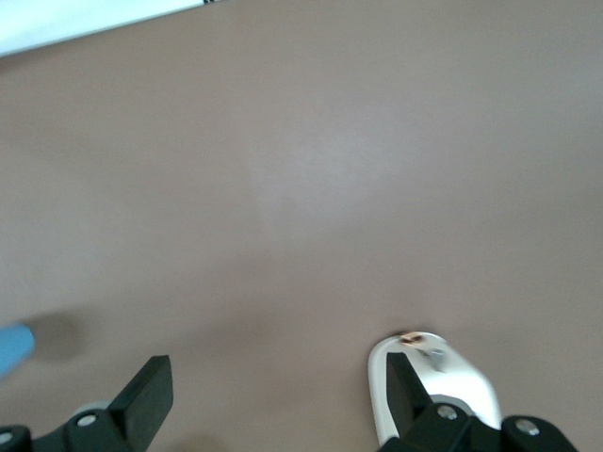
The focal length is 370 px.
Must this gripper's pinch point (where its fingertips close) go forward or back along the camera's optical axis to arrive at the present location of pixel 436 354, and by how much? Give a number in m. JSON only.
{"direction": "forward", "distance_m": 0.348}

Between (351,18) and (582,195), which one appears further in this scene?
(582,195)

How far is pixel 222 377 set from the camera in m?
0.615

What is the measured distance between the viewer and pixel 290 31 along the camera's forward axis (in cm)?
58.6

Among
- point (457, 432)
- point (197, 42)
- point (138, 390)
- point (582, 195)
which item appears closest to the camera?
point (457, 432)

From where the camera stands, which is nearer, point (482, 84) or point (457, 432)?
point (457, 432)

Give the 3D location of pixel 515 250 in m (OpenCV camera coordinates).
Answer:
(0.368, 0.039, 0.628)

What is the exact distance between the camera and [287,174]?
0.600 metres

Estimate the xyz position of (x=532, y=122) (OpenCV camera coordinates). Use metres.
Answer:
(0.390, -0.179, 0.616)

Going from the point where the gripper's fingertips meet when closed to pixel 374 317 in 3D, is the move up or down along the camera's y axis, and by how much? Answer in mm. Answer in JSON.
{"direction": "down", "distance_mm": 95}

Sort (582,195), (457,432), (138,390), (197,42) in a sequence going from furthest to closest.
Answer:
(582,195), (197,42), (138,390), (457,432)

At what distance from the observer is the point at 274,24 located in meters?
0.585

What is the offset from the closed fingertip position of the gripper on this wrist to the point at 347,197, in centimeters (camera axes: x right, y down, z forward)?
(8.3, -11.0, 44.4)

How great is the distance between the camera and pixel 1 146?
1.880ft

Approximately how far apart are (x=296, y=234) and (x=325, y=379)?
0.255 m

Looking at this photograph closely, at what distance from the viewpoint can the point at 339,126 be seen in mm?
600

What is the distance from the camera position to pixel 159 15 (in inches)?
22.62

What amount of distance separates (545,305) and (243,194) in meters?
0.560

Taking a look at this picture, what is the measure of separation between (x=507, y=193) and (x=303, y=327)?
0.417 metres

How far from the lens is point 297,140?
0.598 metres

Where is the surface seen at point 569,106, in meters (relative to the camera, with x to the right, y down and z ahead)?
(0.454, -0.206, 0.617)

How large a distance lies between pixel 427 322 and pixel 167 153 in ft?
1.710

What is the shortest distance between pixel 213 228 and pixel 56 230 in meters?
0.253

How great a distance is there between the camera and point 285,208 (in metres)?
0.603

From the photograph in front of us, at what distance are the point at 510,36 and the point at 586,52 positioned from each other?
13.5cm

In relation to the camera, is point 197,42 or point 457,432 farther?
point 197,42

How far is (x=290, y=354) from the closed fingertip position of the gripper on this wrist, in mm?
481
